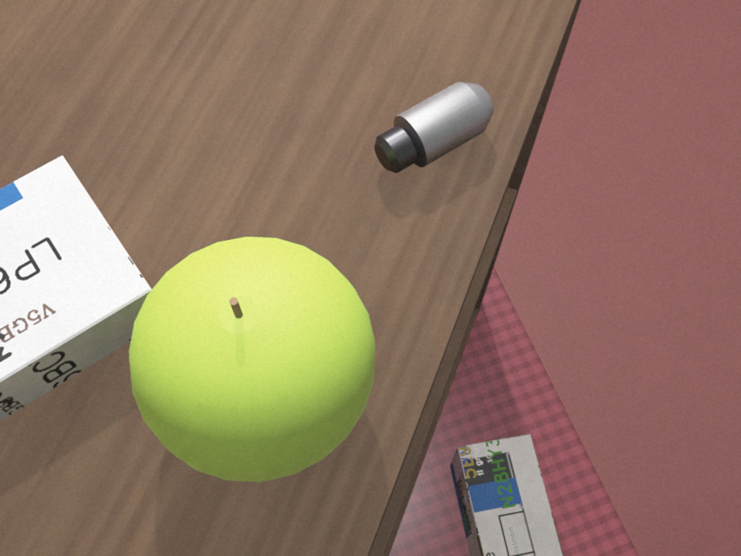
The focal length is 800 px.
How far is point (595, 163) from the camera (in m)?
1.703
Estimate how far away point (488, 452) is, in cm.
70.0
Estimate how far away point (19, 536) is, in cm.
27.9
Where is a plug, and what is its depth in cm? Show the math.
Position in the image: (434, 127)
Edge pixels: (379, 159), (488, 95)
Size in pixels = √((488 - 379)² + (159 - 95)²) = 126 px
True size ≈ 5.3 cm
Distance from the camera = focal length × true size / size in pixels = 800 × 5.3 / 126 = 33.7 cm
